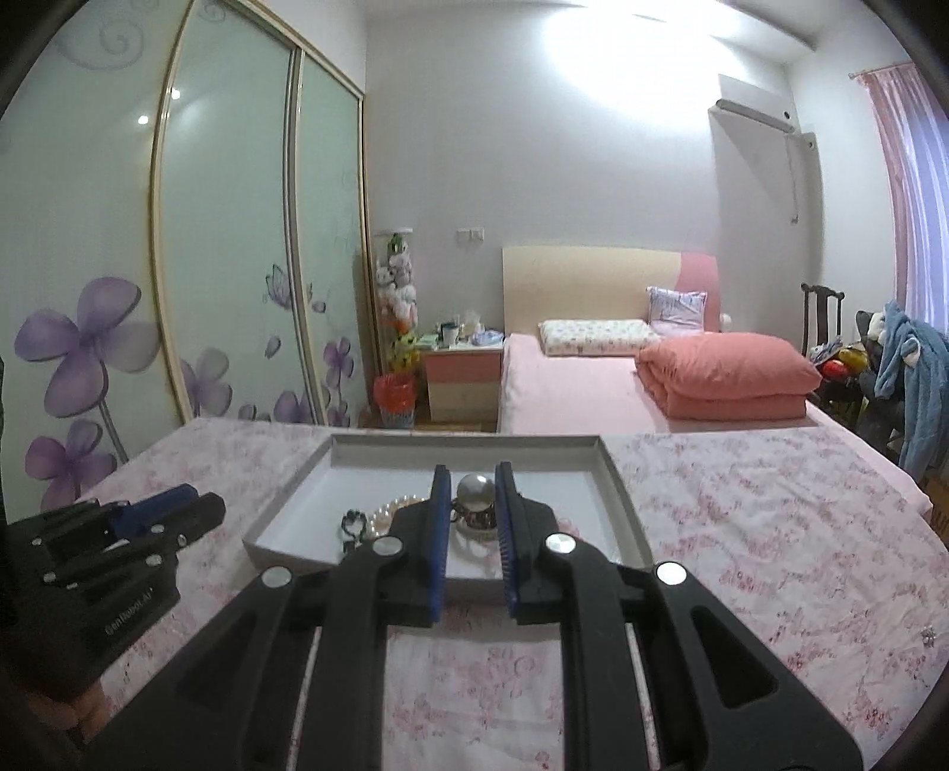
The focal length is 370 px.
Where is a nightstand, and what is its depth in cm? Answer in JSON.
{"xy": [462, 376], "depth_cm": 211.4}
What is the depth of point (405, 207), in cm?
214.9
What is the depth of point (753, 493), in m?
0.305
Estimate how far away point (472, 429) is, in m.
2.103
